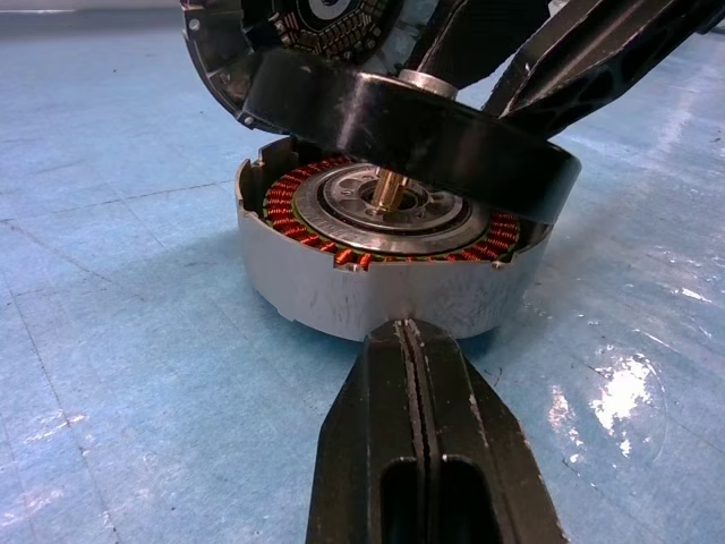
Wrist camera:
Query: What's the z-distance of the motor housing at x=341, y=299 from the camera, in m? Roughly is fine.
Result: 0.10 m
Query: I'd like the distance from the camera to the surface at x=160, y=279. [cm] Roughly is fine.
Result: 14 cm
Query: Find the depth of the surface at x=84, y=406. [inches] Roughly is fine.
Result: 4 in
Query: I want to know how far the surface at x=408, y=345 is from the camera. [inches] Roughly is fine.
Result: 3 in
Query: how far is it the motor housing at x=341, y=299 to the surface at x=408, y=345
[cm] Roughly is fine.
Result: 2 cm
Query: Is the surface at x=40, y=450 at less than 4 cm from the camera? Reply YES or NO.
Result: NO
